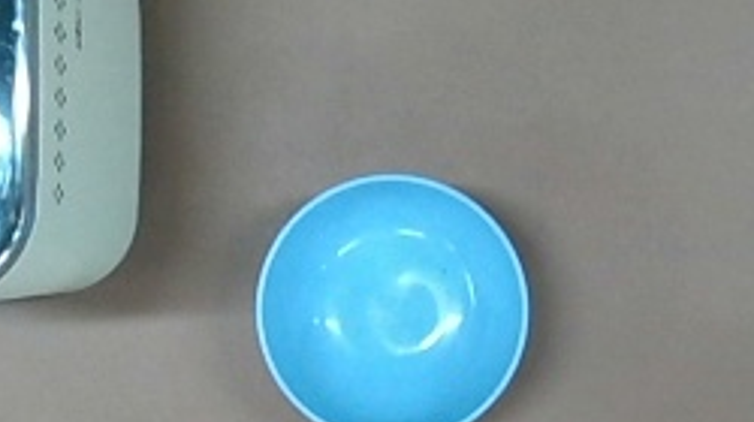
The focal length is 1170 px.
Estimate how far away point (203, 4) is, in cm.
62.0
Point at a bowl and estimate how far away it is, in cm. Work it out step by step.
Location: (393, 296)
Edge pixels: (257, 310), (529, 310)
Size in the image = 529 - 257 = 272 px
Physical size ≈ 13.6 cm
Distance from the camera = focal length · physical size / size in the image = 1170 · 13.6 / 272 = 58.5 cm
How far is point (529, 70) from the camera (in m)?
0.619
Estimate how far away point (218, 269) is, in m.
0.632
